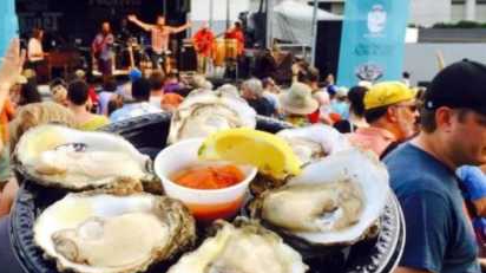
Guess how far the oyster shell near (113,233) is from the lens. It's 55.3 cm away.
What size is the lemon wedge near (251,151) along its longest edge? I make the lemon wedge near (251,151) about 6.0 cm.
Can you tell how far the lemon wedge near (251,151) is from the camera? The depth is 57.1 cm.
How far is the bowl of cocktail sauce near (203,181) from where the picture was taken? Roughly 57.2 cm from the viewpoint.
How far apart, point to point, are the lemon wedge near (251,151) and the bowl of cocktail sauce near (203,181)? Looks like 3.4 cm.
